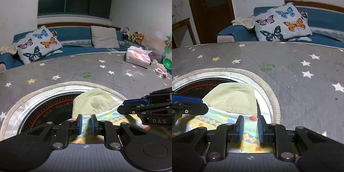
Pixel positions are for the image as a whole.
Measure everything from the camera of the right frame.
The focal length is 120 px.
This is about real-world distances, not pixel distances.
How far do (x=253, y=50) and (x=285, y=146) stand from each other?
335 millimetres

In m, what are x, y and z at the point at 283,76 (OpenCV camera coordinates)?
(0.053, -0.019, 0.248)

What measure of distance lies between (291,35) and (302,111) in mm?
1227

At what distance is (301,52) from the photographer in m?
0.33

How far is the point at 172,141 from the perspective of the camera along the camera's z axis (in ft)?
0.19

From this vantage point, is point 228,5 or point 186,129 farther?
point 228,5

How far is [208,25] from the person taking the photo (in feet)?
6.84

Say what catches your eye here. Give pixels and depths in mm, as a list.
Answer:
- cloth (217,119): 156 mm

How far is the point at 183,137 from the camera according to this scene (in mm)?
69

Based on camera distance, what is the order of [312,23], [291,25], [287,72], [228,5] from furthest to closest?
[228,5], [312,23], [291,25], [287,72]

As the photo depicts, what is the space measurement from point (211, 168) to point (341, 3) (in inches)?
100.01

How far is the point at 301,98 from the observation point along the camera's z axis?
199 mm

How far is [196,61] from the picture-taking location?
0.36 metres

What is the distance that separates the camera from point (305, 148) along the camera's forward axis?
0.06 meters

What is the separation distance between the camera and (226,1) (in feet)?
5.64

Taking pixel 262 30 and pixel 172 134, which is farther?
pixel 262 30

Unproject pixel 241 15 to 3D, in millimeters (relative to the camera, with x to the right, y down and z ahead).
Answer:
(-243, -1109, 1721)

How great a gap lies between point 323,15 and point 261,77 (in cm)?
160.4
